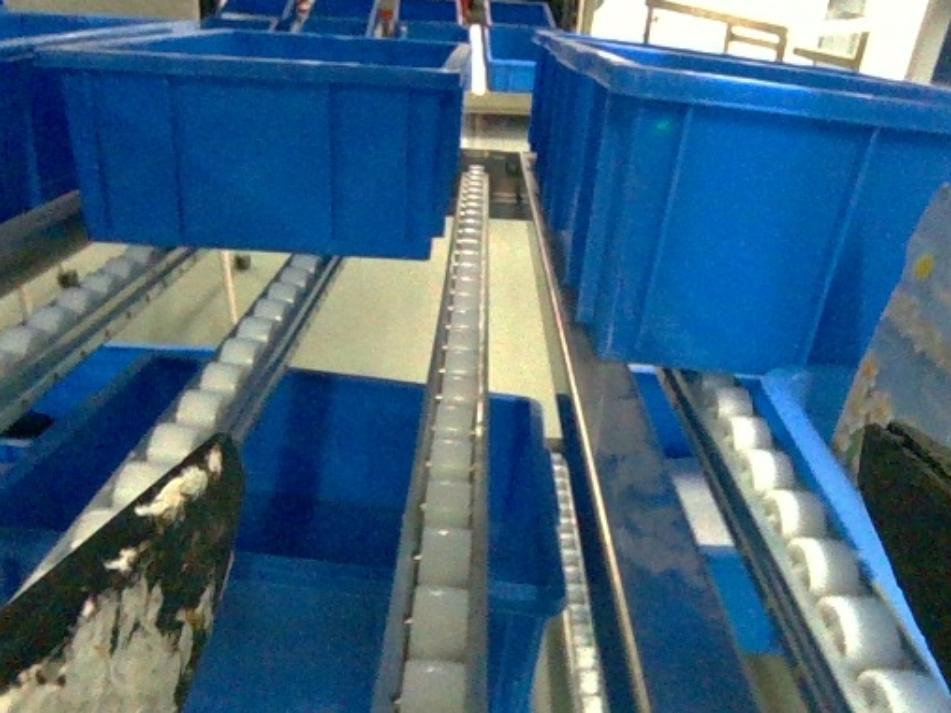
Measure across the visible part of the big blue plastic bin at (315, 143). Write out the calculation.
Physical size ≈ 32.2 cm
Endpoints: (74, 132), (457, 151)
Size in pixels = √((457 − 74)² + (151 − 132)²) = 383 px
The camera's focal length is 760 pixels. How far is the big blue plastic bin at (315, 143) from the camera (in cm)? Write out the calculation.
Depth = focal length × physical size / size in pixels = 760 × 32.2 / 383 = 63.9 cm
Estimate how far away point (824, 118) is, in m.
0.393
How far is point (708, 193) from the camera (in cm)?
41.1
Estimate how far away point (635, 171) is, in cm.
40.6
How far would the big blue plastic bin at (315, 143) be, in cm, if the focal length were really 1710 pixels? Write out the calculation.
Depth = focal length × physical size / size in pixels = 1710 × 32.2 / 383 = 143.8 cm
